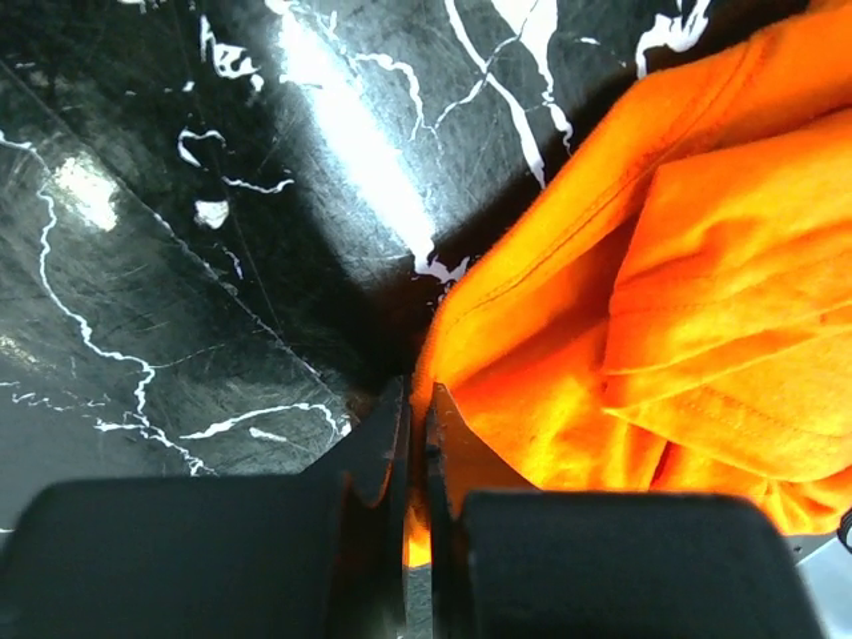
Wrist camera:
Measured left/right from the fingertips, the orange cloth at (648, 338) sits 56mm right.
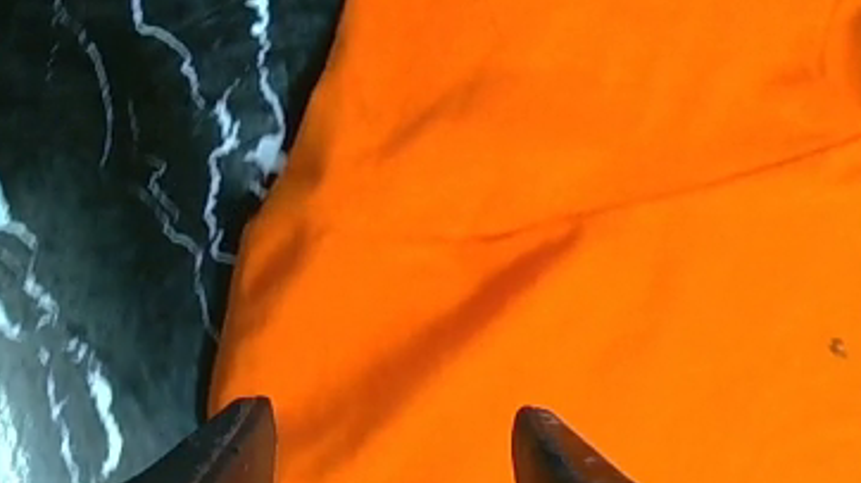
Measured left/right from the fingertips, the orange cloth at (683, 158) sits 78mm right.
